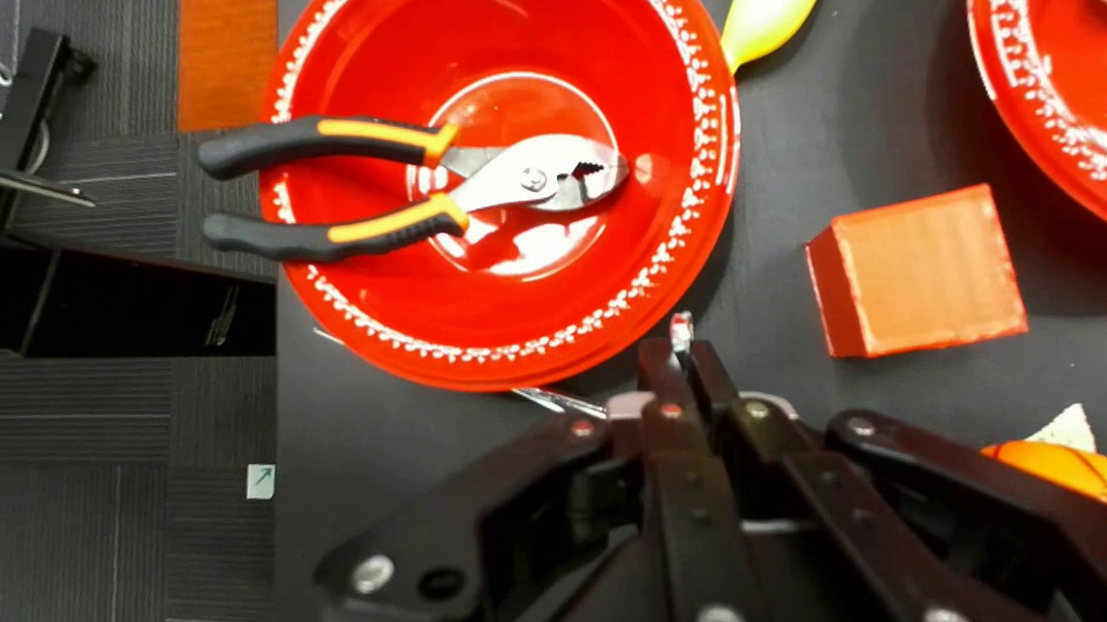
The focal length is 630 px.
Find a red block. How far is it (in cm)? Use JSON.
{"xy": [909, 260], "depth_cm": 20.3}
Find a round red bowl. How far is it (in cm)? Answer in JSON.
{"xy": [489, 312], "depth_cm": 24.5}
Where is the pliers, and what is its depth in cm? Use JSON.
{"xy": [551, 174], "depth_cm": 25.0}
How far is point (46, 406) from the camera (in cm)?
123.8
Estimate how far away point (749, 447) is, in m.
0.116
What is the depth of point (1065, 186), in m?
0.198
